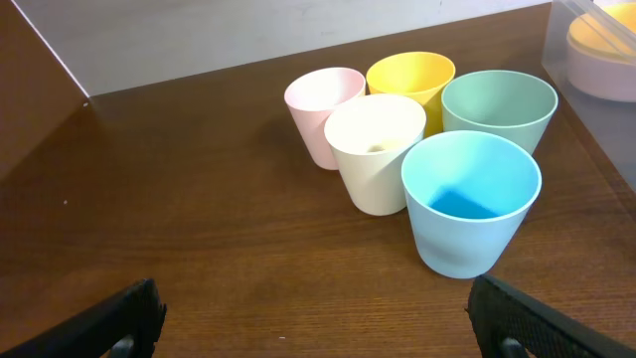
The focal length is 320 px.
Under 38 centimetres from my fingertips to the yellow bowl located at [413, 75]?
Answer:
yes
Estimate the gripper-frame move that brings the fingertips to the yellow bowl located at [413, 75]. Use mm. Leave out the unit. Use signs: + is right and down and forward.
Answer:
(94, -24, 264)
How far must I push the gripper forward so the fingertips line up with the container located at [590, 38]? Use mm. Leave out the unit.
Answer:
246
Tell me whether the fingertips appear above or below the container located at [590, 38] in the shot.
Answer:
below
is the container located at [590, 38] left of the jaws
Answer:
no
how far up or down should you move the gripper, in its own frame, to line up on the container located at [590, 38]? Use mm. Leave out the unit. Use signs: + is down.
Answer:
-60
